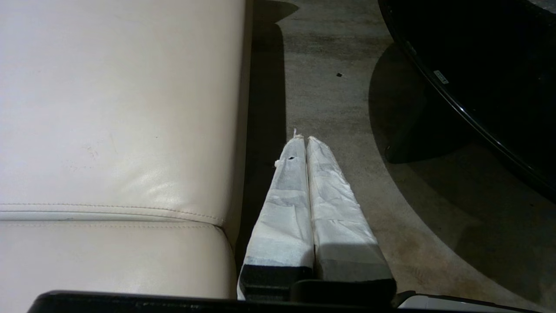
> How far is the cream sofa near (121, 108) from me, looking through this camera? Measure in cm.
32.6 centimeters
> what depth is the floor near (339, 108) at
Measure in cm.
90.3 centimeters
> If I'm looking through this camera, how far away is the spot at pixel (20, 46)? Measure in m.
0.357 meters
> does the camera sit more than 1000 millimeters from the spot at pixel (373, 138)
No
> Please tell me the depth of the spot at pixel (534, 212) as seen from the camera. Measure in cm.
78.5 centimeters
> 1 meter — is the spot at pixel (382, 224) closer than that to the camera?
Yes
